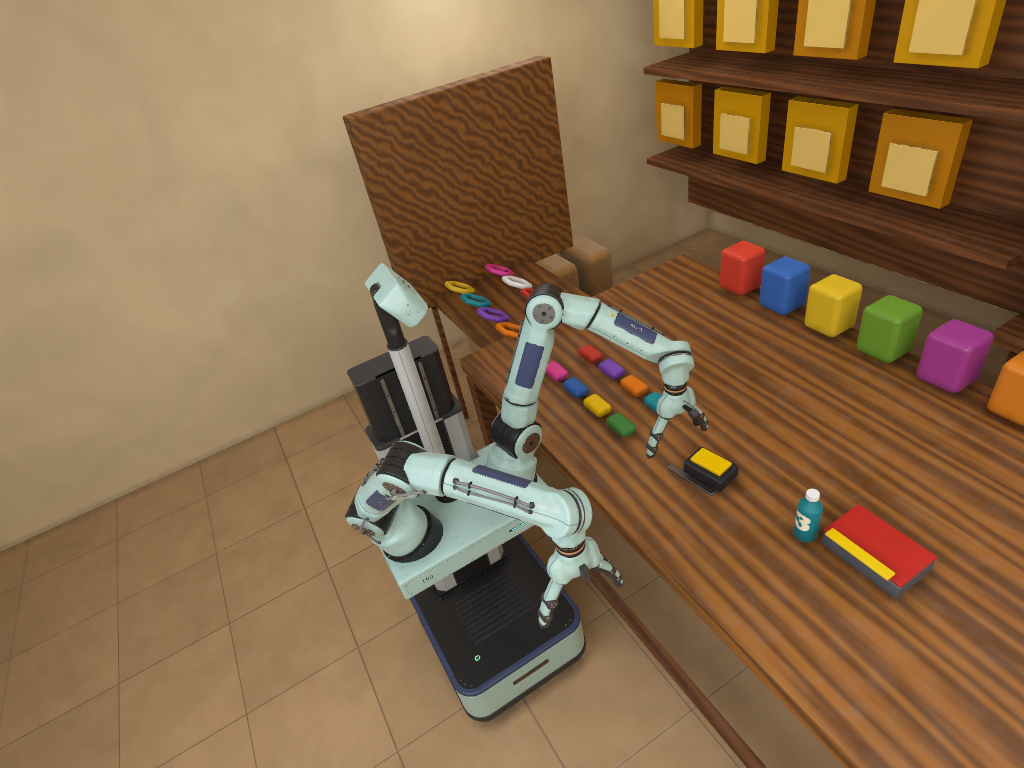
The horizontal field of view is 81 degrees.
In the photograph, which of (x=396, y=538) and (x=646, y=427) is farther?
(x=646, y=427)

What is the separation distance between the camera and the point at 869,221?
254.8cm

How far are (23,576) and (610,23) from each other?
14.252 ft

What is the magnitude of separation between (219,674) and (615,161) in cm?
358.6

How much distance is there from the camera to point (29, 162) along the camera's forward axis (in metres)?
2.50

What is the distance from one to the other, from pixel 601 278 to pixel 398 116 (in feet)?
5.35

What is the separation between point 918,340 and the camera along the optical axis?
127.21 inches

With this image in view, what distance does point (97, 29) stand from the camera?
95.16 inches

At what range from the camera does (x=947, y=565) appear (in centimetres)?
141.9

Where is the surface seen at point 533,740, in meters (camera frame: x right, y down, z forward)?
(0.072, 1.193, 2.002)

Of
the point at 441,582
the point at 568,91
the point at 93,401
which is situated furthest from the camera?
the point at 568,91

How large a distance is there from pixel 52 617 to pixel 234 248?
1932mm

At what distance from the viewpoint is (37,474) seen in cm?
309.5

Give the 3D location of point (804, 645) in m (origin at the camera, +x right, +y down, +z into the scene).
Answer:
(0.651, 0.582, 1.333)

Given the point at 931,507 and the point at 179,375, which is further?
the point at 179,375

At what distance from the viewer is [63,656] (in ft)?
8.51

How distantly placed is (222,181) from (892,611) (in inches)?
122.49

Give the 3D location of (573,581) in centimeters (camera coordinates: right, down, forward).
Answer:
(25.1, 80.7, 244.6)

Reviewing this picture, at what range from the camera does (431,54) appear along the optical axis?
121.55 inches

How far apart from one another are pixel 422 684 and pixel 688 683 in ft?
3.18

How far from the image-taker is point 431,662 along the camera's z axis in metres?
2.28

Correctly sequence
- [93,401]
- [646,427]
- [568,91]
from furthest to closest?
[568,91] → [93,401] → [646,427]
